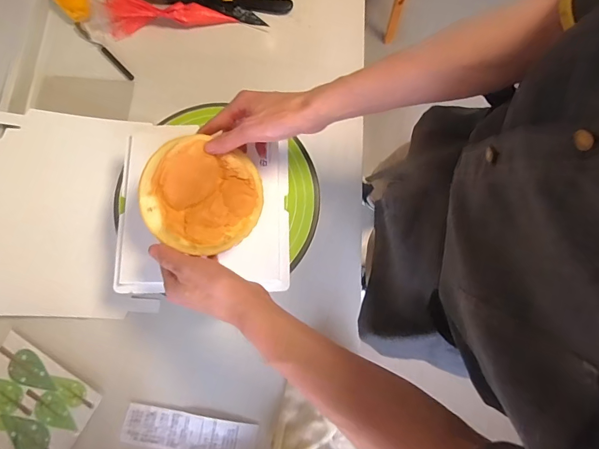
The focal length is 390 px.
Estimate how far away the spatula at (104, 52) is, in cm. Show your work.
Endpoints: (74, 23), (134, 80)
Physical span ≈ 16.1 cm
Apparent span = √((134 - 74)² + (80 - 23)²) = 83 px
Depth = focal length · physical span / apparent span = 390 · 16.1 / 83 = 75.7 cm
